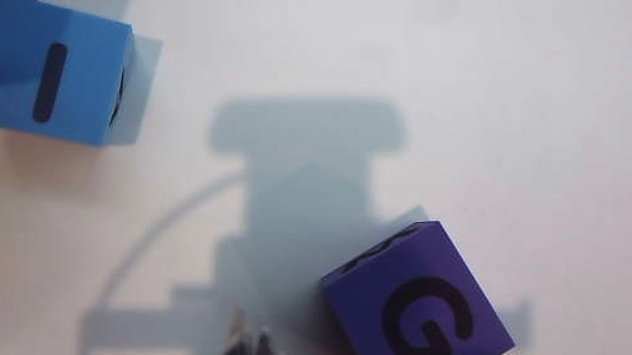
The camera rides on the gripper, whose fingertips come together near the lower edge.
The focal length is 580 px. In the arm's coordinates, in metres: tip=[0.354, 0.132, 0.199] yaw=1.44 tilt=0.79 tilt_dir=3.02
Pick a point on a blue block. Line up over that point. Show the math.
Blue block: at (51, 64)
Where the gripper would land: (293, 291)
Offset right in the image ≈ -0.093 m
Offset up in the image ≈ 0.085 m
Image right, in the arm's axes = (cos(yaw), sin(yaw)) = (cos(1.44), sin(1.44)) = (0.130, 0.991)
Image up, in the arm's axes = (-sin(yaw), cos(yaw)) = (-0.991, 0.130)
Move = offset right × image right + offset up × image up = -0.093 × (0.130, 0.991) + 0.085 × (-0.991, 0.130) = (-0.096, -0.081) m
Goal = tip + move = (0.354, 0.132) + (-0.096, -0.081) = (0.258, 0.051) m
Length of the move = √((-0.096)² + (-0.081)²) = 0.126 m
Lined up before the move (within 0.02 m)? 0.126 ≥ 0.02, so no
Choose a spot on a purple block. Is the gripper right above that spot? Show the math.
Purple block: at (420, 323)
Where the gripper would land: (293, 291)
Offset right in the image ≈ 0.047 m
Offset up in the image ≈ -0.008 m
Image right, in the arm's axes = (cos(yaw), sin(yaw)) = (cos(1.44), sin(1.44)) = (0.130, 0.991)
Image up, in the arm's axes = (-sin(yaw), cos(yaw)) = (-0.991, 0.130)
Move = offset right × image right + offset up × image up = 0.047 × (0.130, 0.991) + (-0.008) × (-0.991, 0.130) = (0.014, 0.046) m
Goal = tip + move = (0.354, 0.132) + (0.014, 0.046) = (0.368, 0.178) m
Length of the move = √(0.014² + 0.046²) = 0.048 m
Lined up (within 0.02 m)? 0.048 ≥ 0.02, so no
